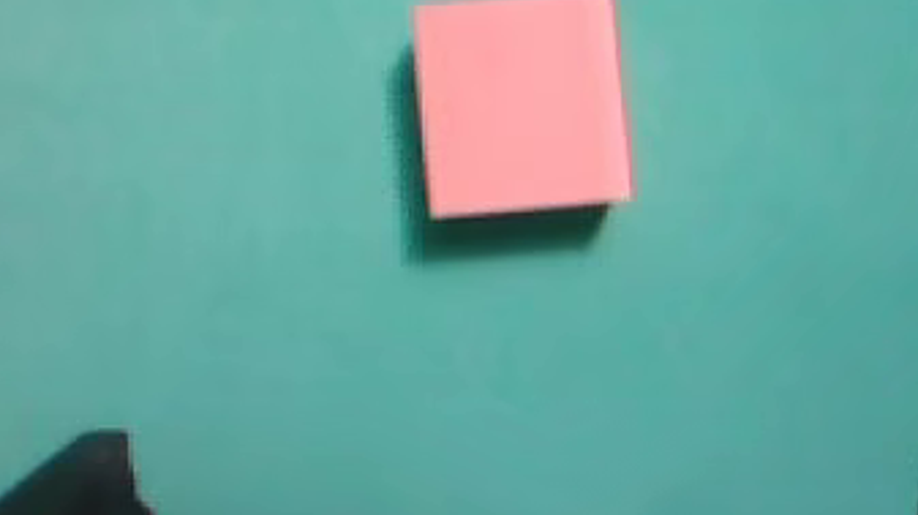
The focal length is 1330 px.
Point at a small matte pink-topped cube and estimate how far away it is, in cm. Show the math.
Pixel: (524, 123)
Edge pixels: (419, 113), (623, 94)
Size in pixels = √((623 − 419)² + (113 − 94)²) = 205 px
Physical size ≈ 3.0 cm
Depth = focal length × physical size ÷ size in pixels = 1330 × 3.0 ÷ 205 = 19.5 cm
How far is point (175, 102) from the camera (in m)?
0.219
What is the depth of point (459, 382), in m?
0.218
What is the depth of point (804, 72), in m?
0.220
